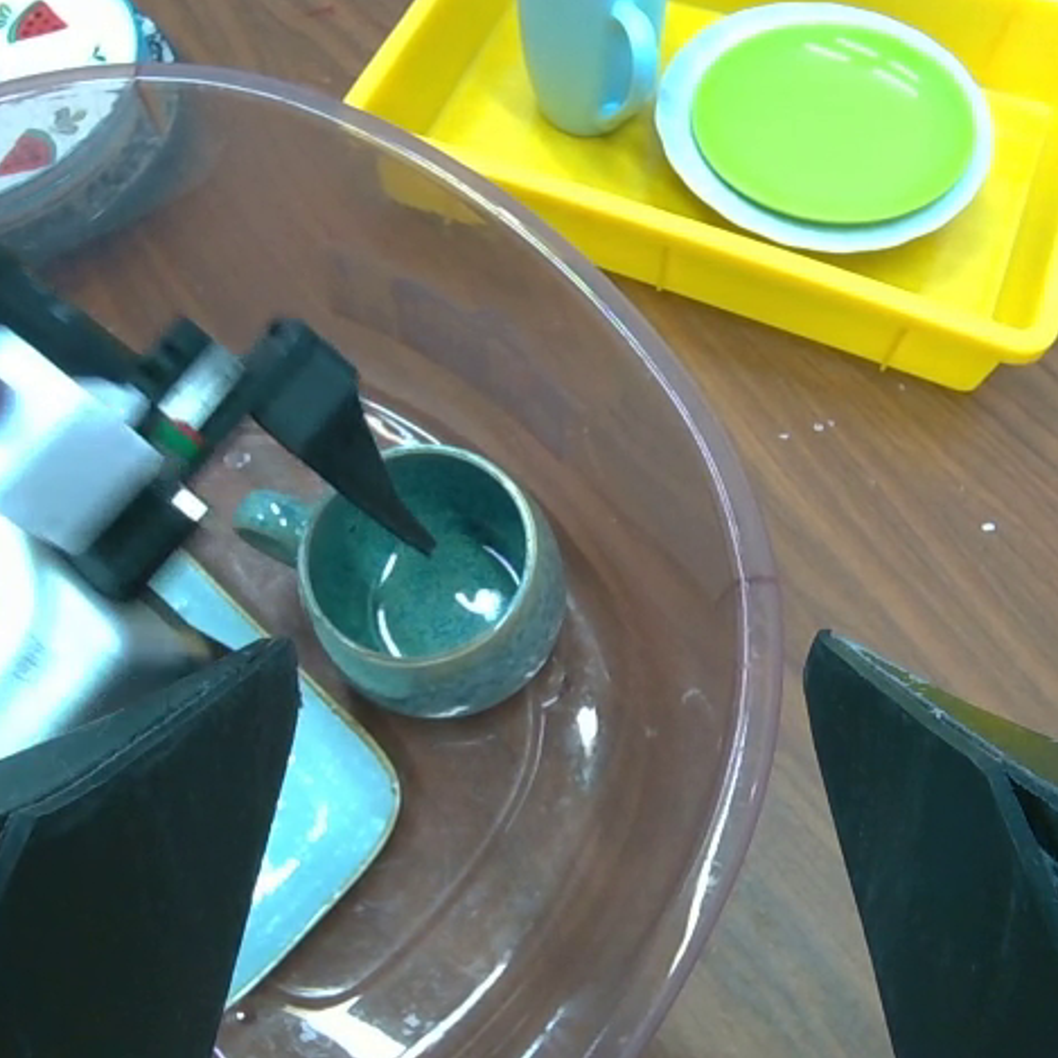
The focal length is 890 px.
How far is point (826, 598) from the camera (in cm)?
42.0
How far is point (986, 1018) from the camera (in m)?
0.088
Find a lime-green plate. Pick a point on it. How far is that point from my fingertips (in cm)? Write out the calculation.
Where the fingertips would meet: pixel (548, 655), depth: about 14.9 cm
Lime-green plate: pixel (826, 122), depth: about 48.3 cm
Ahead = object depth - fingertip depth = 48.3 - 14.9 = 33.4 cm
Right of the fingertips: about 14.9 cm
Down from the fingertips: about -25.1 cm
Straight-line distance = sqrt(ahead^2 + right^2 + down^2) = sqrt(33.4^2 + 14.9^2 + (-25.1)^2) = 44.4 cm
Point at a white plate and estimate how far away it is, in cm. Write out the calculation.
Pixel: (691, 62)
Edges: (657, 127), (991, 127)
Size in the image = 991 - 657 = 334 px
Actual size: about 17.9 cm
Depth = focal length * actual size / size in the image = 890 * 17.9 / 334 = 47.7 cm
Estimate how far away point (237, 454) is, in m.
0.451
